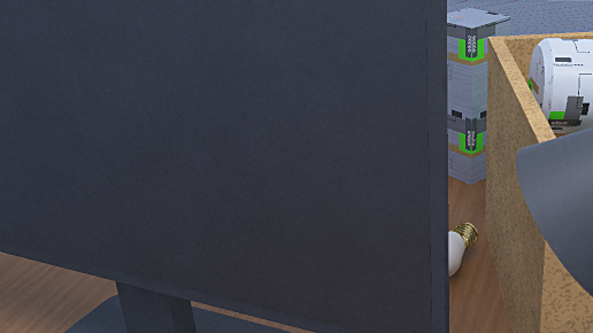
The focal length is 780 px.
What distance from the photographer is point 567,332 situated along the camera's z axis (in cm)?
54.3

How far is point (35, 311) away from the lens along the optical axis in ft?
2.61

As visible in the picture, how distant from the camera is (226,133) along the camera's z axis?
0.53 metres

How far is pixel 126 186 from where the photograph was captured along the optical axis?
1.964ft

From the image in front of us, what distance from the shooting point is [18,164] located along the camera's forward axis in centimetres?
65.3

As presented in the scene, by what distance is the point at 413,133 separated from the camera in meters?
0.45

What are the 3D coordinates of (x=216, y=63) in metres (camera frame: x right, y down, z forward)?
(-0.050, -0.065, 0.507)

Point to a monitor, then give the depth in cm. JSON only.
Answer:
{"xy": [174, 137], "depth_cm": 55.3}

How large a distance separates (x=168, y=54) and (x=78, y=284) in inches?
15.54

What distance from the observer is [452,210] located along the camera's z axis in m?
0.90

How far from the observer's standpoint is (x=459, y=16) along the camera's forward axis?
91.8 cm

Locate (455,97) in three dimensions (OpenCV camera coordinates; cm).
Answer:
(19.1, -8.4, 92.8)
